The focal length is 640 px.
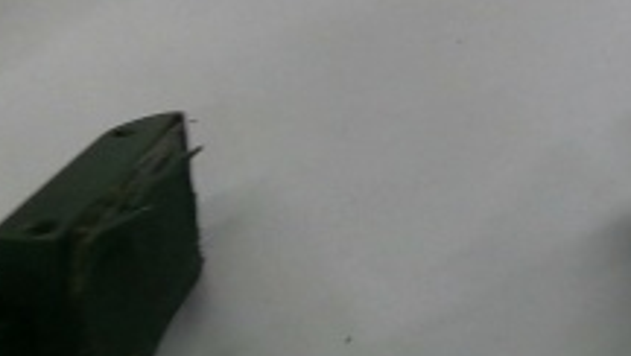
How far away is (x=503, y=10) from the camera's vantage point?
12.2 centimetres

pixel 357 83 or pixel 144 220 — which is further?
pixel 357 83

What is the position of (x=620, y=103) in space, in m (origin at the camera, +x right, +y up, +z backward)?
(0.056, 0.014, -0.110)

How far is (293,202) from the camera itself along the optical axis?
0.361ft

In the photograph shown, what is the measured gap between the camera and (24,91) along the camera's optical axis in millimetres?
127

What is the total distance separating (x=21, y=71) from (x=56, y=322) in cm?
7.7

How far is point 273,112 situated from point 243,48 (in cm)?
1.6

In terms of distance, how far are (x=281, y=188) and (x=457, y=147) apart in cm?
3.2

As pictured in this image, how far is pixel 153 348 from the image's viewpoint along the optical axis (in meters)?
0.083

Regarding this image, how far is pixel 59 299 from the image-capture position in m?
0.067

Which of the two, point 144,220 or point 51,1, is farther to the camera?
point 51,1

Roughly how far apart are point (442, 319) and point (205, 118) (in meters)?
0.056

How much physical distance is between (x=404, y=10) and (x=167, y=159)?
61 mm

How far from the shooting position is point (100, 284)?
0.232ft

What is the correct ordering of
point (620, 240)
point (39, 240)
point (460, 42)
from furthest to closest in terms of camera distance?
point (460, 42)
point (620, 240)
point (39, 240)

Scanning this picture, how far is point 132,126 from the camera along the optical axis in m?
0.093

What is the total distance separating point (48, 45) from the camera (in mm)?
131

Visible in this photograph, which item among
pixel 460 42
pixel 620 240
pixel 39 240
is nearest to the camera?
pixel 39 240

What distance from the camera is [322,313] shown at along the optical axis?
0.101m

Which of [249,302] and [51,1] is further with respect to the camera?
[51,1]

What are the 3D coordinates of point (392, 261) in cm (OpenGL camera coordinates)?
(1.3, -1.4, -10.3)

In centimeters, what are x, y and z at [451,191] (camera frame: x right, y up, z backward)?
(2.3, -0.2, -10.7)
